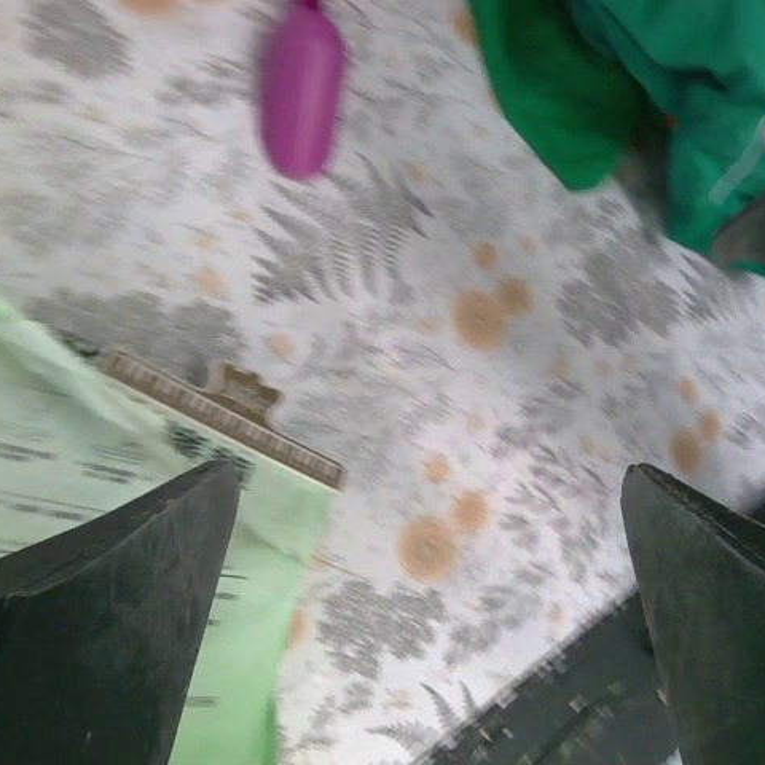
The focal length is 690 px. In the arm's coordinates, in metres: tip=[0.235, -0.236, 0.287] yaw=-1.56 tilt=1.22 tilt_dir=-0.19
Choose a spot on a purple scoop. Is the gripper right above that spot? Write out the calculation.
Purple scoop: pixel (303, 62)
Where the gripper would land: (202, 551)
Gap right in the image ≈ 0.025 m
Gap up in the image ≈ 0.312 m
Image right, in the arm's axes = (cos(yaw), sin(yaw)) = (cos(-1.56), sin(-1.56)) = (0.011, -1.000)
Image up, in the arm's axes = (-sin(yaw), cos(yaw)) = (1.000, 0.011)
Move = gap right · image right + gap up · image up = 0.025 · (0.011, -1.000) + 0.312 · (1.000, 0.011) = (0.312, -0.022) m
Goal = tip + move = (0.235, -0.236) + (0.312, -0.022) = (0.547, -0.258) m
Length of the move = √(0.312² + (-0.022)²) = 0.313 m
Lined up (within 0.02 m)? 0.313 ≥ 0.02, so no
